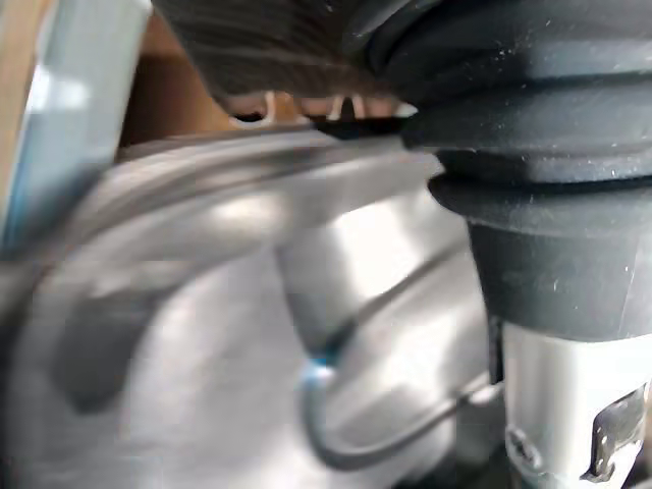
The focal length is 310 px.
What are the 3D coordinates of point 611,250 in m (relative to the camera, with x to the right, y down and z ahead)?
(0.056, -0.001, 0.063)

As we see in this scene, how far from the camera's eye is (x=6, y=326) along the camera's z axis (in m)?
0.105

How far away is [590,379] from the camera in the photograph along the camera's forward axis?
8.3cm

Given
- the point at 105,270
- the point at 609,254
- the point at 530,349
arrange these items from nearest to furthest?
1. the point at 609,254
2. the point at 530,349
3. the point at 105,270

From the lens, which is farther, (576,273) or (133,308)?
(133,308)

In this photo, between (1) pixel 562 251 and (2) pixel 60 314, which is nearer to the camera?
(1) pixel 562 251

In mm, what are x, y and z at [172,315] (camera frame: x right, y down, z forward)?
(-62, 24, 117)

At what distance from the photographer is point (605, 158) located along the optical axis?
0.051 metres

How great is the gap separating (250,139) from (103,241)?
74 mm

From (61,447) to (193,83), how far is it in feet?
0.480

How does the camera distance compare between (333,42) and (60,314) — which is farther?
(60,314)

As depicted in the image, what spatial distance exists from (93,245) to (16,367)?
4.8cm

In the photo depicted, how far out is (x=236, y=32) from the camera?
2.94 inches

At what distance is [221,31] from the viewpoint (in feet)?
0.243

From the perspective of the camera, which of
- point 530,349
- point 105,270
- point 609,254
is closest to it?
point 609,254

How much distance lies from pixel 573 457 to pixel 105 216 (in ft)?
0.633

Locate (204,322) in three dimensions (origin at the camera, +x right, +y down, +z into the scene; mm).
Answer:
(-53, 28, 124)

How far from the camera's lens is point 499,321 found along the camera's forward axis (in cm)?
9.3

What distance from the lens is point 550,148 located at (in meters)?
0.050

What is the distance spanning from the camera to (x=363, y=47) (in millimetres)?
73

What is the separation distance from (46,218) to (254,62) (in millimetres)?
102

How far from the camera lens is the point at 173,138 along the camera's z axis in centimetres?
12.9
